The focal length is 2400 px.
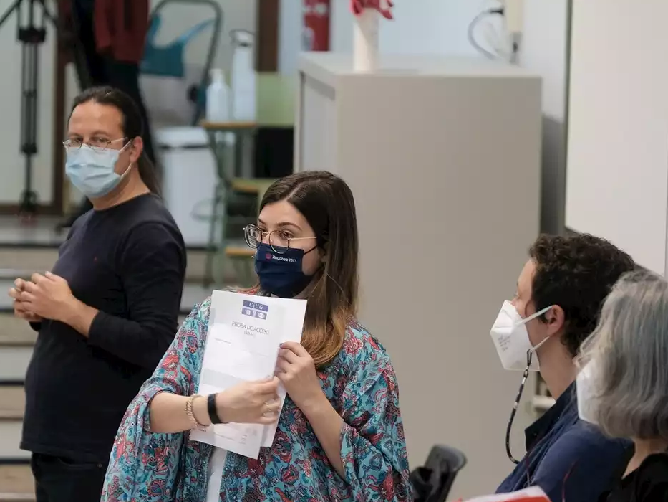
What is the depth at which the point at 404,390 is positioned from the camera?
758 centimetres

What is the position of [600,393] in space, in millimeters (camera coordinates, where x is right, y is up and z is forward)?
(350, -187, 3158)

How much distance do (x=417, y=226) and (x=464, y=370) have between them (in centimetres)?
49

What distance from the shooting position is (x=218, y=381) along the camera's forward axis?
151 inches

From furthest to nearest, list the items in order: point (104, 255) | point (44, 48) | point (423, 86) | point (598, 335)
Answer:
point (44, 48), point (423, 86), point (104, 255), point (598, 335)

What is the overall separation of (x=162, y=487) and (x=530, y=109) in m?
3.64

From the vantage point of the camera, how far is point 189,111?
48.8 ft

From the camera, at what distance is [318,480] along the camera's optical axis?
3.86m

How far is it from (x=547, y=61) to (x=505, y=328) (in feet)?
12.8

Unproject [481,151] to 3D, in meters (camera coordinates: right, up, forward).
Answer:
(0.45, 0.30, 7.38)

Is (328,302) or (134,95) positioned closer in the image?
(328,302)

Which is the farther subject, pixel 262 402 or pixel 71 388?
pixel 71 388

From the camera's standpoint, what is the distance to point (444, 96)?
7.33m

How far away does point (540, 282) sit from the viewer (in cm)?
383

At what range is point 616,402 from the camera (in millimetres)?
3096

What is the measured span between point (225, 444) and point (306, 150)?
5.75m

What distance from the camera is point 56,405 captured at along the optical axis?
5481 mm

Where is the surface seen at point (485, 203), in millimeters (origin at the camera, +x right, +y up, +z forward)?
(467, 147, 7417)

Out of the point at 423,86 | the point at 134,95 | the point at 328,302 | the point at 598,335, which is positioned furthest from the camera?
the point at 134,95

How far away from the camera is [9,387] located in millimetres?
10609

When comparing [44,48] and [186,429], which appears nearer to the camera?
[186,429]

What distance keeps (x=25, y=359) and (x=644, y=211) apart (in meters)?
5.93

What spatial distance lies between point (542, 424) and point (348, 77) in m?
3.58
